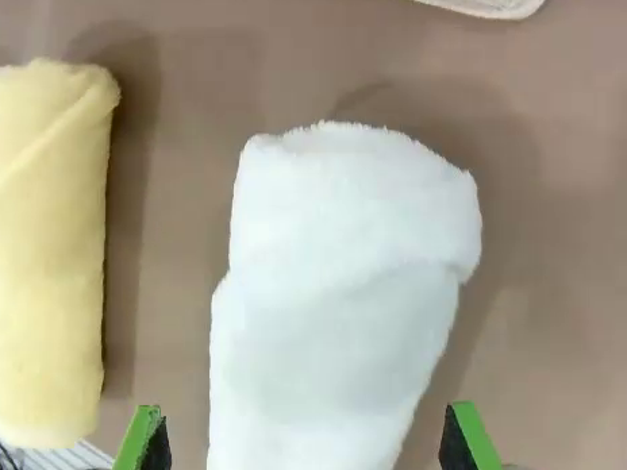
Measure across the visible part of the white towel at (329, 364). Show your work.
Actual size ≈ 7.1 cm
Endpoints: (210, 342), (429, 384)
Size in the image = √((429 - 210)² + (384 - 342)²) = 223 px
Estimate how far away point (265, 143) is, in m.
0.135
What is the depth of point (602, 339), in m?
0.177
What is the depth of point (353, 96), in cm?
18.8
